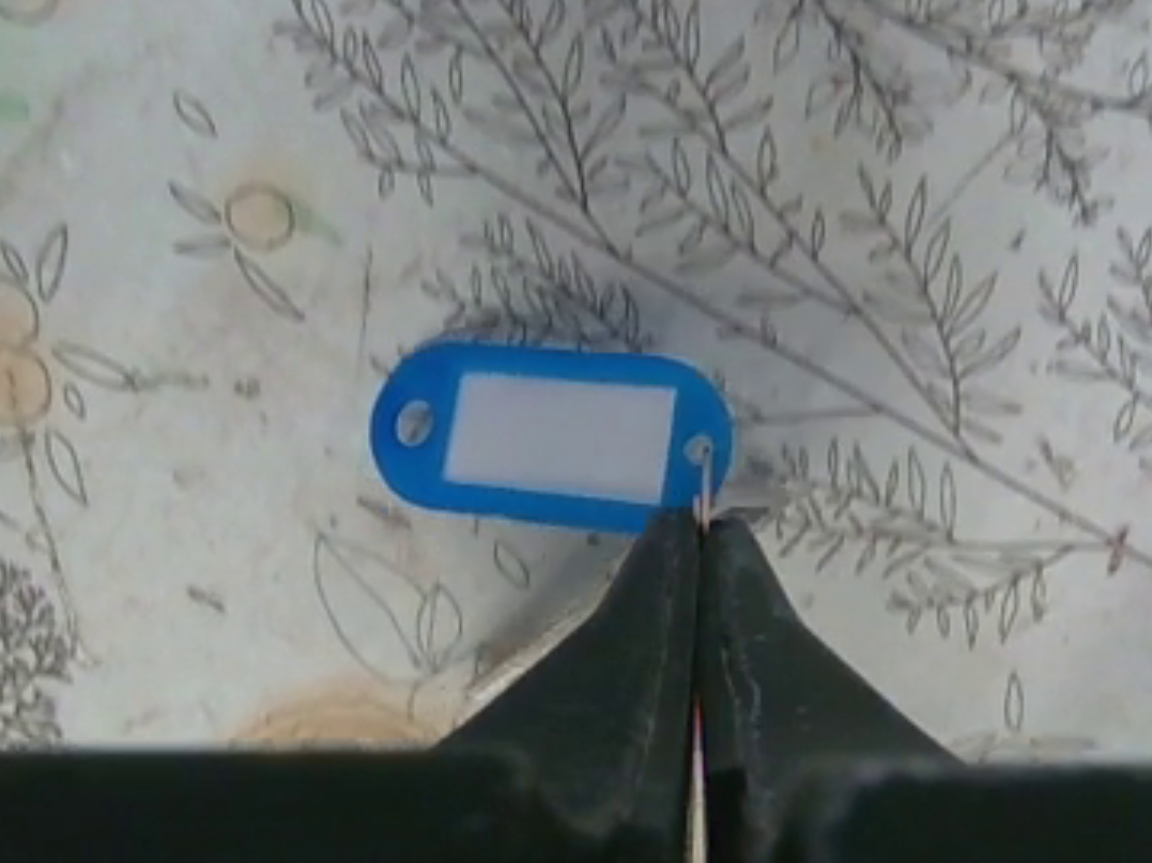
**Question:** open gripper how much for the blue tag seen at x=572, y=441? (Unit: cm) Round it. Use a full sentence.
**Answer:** A grasp on the blue tag seen at x=572, y=441 requires a jaw opening of about 2 centimetres.

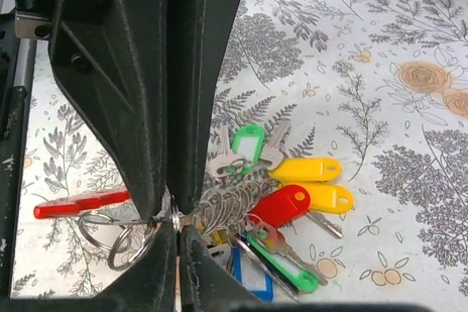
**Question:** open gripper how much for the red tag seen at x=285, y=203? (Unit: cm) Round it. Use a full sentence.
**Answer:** A grasp on the red tag seen at x=285, y=203 requires a jaw opening of about 2 centimetres.

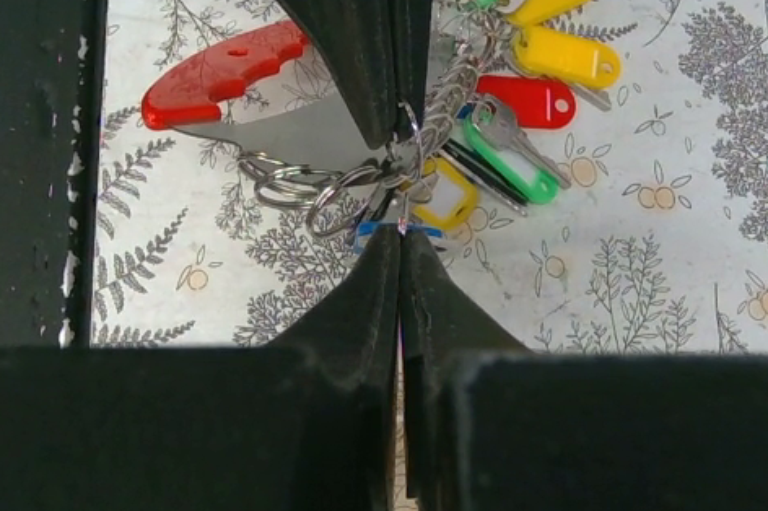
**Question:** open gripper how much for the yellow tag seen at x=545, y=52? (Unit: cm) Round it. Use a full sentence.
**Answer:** A grasp on the yellow tag seen at x=545, y=52 requires a jaw opening of about 2 centimetres.

